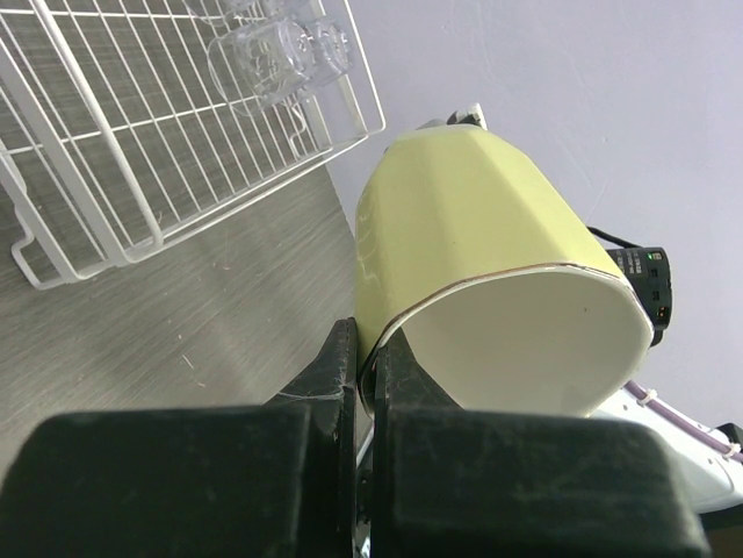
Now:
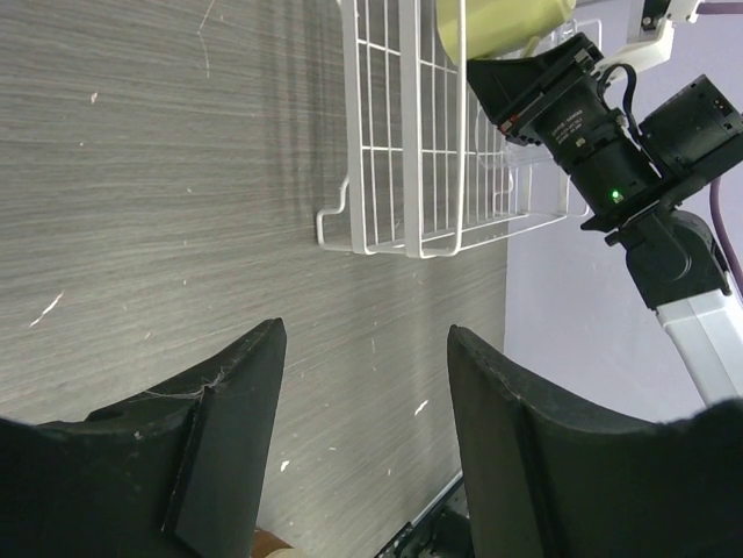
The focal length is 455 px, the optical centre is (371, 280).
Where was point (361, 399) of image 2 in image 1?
hidden
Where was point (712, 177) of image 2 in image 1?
moved
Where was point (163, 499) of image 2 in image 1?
on the gripper
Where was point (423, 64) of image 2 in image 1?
[109, 17]
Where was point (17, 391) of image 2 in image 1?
out of view
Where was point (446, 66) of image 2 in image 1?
[151, 12]
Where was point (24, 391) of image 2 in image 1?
out of view
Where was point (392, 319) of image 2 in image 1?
[204, 322]
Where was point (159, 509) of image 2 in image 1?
on the gripper
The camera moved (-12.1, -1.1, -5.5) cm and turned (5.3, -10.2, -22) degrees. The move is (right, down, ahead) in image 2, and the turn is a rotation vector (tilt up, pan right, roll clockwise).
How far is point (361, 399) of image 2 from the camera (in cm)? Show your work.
Same point in image 1: hidden, so can't triangulate
Estimated depth ~ 49.0 cm
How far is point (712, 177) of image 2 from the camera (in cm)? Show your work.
Same point in image 1: it moved, so can't triangulate
Estimated depth ~ 33.9 cm
